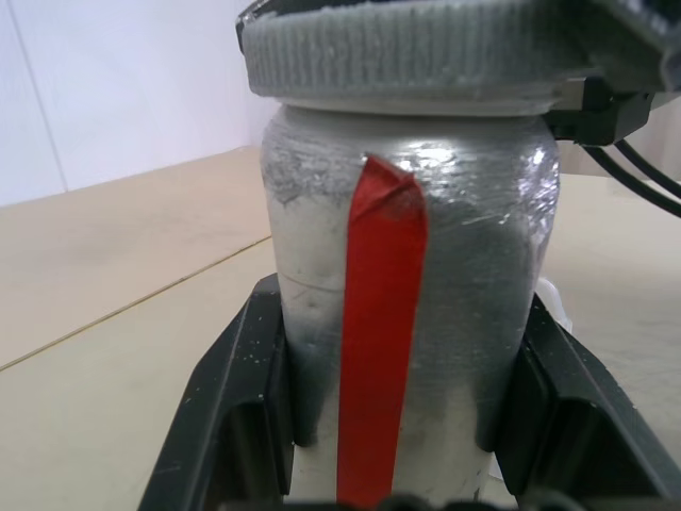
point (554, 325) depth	7.1 cm
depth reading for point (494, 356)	6.3 cm
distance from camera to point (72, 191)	62.8 cm
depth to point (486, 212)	5.6 cm
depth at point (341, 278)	5.9 cm
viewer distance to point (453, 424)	6.6 cm
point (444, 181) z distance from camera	5.5 cm
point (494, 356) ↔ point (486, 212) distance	2.2 cm
